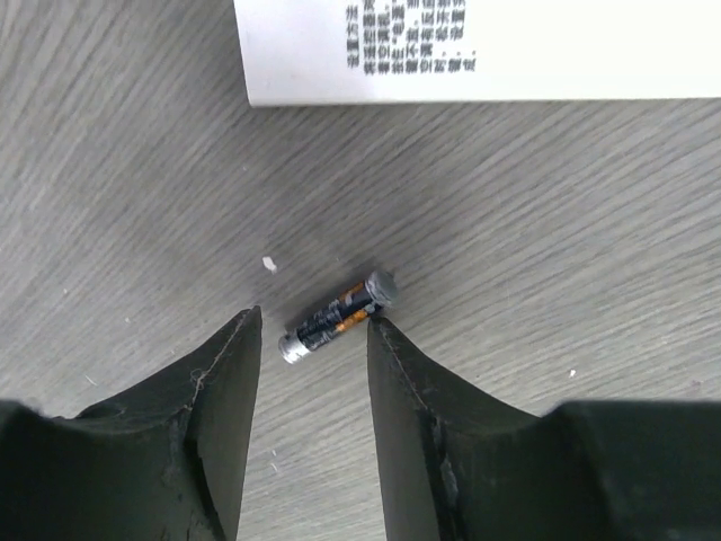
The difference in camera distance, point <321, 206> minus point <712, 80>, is 28 mm.
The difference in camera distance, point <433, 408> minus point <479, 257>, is -54 mm.
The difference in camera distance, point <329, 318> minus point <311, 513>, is -71 mm.
